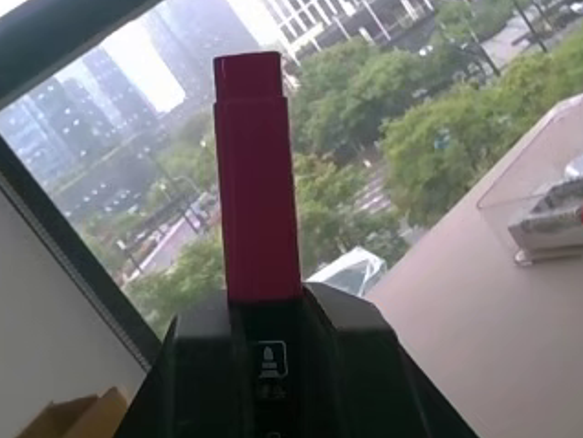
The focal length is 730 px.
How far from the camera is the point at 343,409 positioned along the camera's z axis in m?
0.070

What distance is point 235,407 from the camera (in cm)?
6.7

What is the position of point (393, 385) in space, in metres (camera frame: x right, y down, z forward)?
(0.010, 0.017, 0.073)

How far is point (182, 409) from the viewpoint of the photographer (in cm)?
6.7

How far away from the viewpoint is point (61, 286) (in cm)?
72.1

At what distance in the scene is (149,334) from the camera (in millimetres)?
745

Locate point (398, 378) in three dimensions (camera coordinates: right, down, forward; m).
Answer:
(0.011, 0.016, 0.074)

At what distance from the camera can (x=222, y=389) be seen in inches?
2.72

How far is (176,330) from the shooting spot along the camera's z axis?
81 mm

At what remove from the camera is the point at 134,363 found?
0.730m

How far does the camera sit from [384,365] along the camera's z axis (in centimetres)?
7.6
